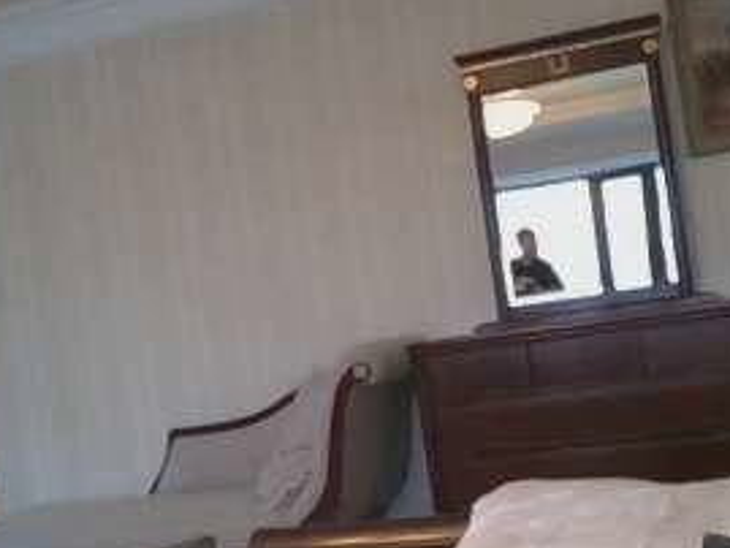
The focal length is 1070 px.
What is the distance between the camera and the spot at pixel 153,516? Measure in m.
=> 3.80 metres from the camera.
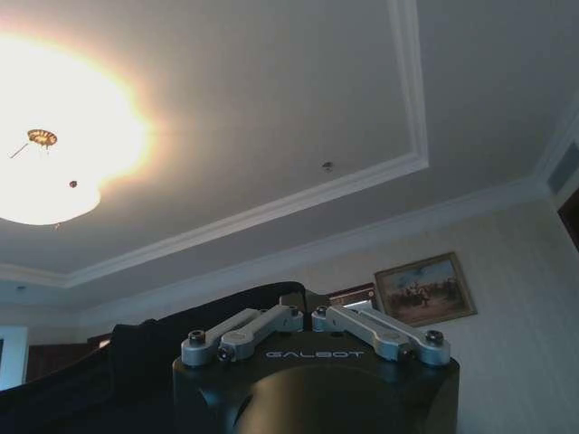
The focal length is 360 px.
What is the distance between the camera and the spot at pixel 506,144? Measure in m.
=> 2.68 metres from the camera.
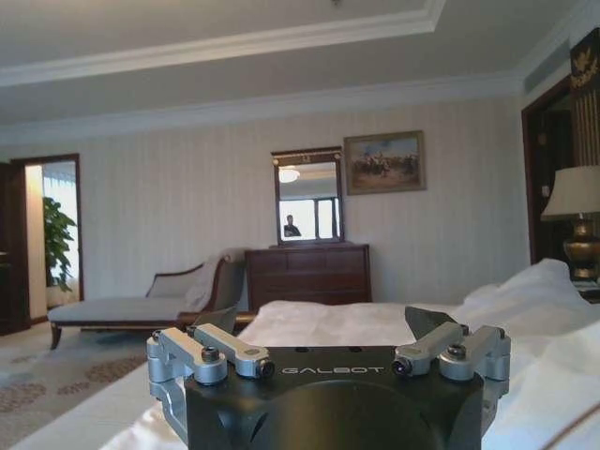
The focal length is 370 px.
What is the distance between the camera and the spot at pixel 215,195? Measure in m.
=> 4.03 metres from the camera.
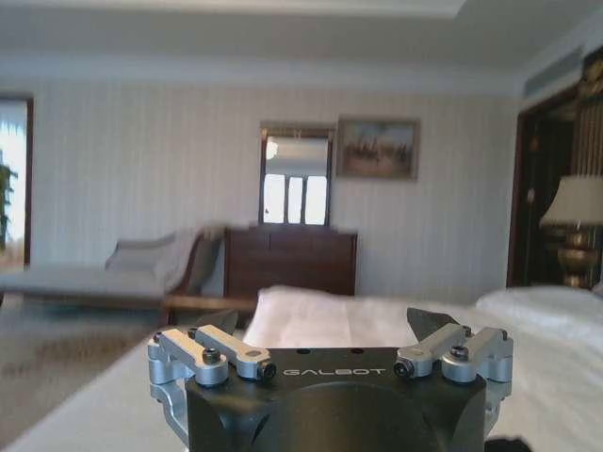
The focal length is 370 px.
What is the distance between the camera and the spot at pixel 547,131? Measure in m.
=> 3.38 metres from the camera.
